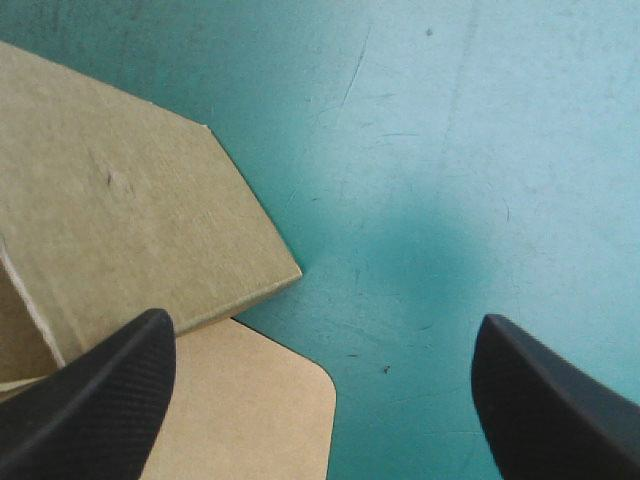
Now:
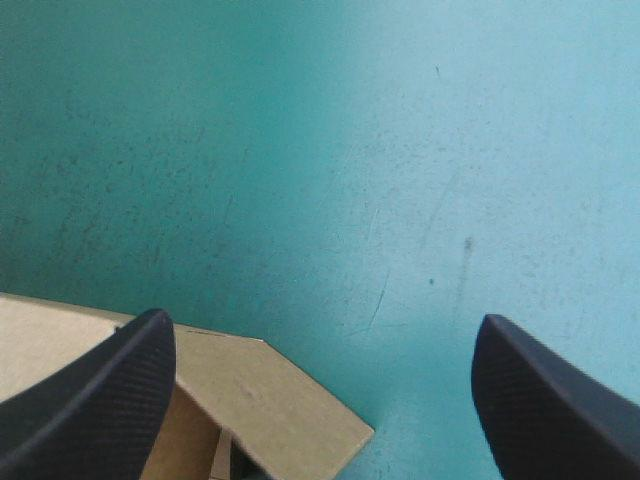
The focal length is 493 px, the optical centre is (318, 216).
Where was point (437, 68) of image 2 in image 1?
out of view
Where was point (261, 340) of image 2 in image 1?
[203, 125]
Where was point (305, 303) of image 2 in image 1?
[259, 75]
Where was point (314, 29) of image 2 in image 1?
out of view
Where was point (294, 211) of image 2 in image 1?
out of view
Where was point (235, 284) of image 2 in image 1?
[163, 54]
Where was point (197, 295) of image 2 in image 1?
[114, 72]
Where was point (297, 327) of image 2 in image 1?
[249, 107]
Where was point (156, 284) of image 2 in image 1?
[59, 60]
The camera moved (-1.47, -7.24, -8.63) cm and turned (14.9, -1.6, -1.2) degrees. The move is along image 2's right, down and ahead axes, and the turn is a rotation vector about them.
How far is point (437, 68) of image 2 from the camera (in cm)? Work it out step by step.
In image 1: out of view, so can't triangulate
Estimated depth ≈ 39.9 cm
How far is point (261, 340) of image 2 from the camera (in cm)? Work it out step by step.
In image 1: (203, 125)
Lens distortion: small
Corrected for the turn = (203, 125) rotated by (-14.9, 1.6, 1.2) degrees = (220, 252)
Shift in y = 252 - 340 = -88 px
Pixels from centre = 252 - 216 = 36 px
Depth = (focal length · move down - pixels from centre · move ahead) / shift = (493 · (-7.24) - 36 · (-8.63)) / (-88) = (-3569.32 - (-310.68)) / (-88) = -3258.64 / (-88) = 37.0 cm
